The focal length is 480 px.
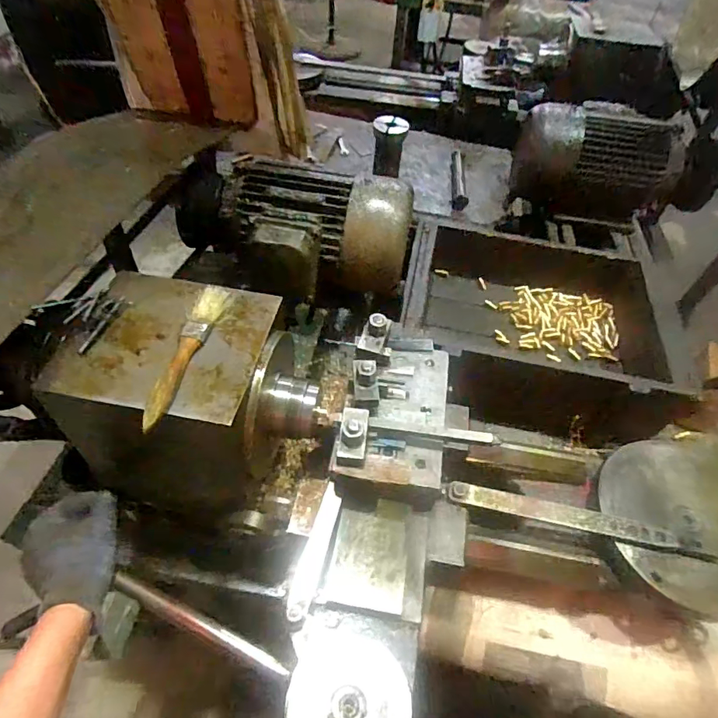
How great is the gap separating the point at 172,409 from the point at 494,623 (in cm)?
43.5

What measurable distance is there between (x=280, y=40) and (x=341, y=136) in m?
0.383

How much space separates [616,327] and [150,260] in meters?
1.791

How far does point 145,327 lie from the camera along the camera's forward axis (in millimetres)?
436

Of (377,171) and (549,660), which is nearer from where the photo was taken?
(549,660)

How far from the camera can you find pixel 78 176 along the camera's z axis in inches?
23.14

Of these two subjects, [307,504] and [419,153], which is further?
[419,153]

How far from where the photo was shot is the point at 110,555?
1.388 feet

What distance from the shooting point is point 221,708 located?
3.634 ft

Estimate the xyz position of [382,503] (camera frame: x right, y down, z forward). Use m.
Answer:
(0.024, 0.149, 0.490)

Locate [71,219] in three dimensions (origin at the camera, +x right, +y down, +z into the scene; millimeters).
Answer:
(-350, -169, 578)

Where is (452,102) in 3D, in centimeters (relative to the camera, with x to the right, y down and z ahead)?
(21.7, -59.4, 110.1)

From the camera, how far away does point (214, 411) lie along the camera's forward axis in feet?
1.259

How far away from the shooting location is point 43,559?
41.2 cm

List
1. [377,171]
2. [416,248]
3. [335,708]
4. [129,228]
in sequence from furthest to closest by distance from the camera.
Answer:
[377,171], [416,248], [129,228], [335,708]

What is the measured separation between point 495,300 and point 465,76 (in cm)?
58.1

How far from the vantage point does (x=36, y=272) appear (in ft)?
1.783

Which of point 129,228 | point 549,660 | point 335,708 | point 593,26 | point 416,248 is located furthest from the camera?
point 593,26

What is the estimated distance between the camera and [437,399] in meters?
0.531

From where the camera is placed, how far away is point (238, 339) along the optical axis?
1.431 feet

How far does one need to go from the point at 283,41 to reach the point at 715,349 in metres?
0.780

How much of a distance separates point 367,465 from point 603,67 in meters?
1.091

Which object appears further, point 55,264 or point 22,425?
point 55,264
